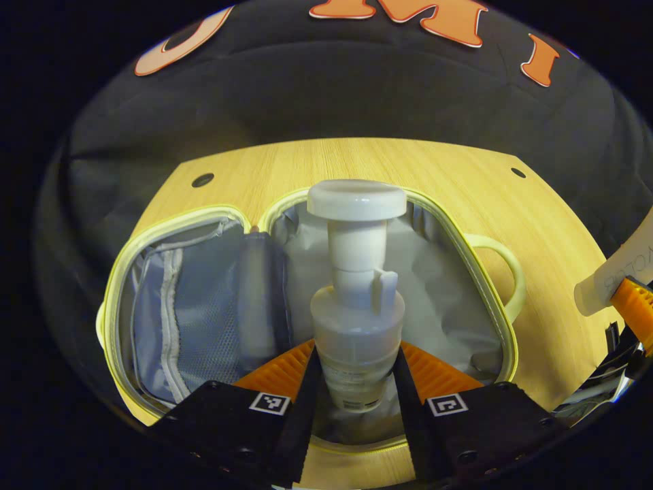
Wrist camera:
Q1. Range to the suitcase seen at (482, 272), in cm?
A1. Depth: 19 cm.

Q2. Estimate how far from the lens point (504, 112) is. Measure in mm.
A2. The camera is 339 mm from point (504, 112).

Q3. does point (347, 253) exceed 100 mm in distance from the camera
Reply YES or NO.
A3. NO

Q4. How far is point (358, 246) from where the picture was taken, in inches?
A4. The depth is 3 in.

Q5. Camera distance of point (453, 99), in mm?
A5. 350 mm.

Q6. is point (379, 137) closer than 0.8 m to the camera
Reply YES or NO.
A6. YES

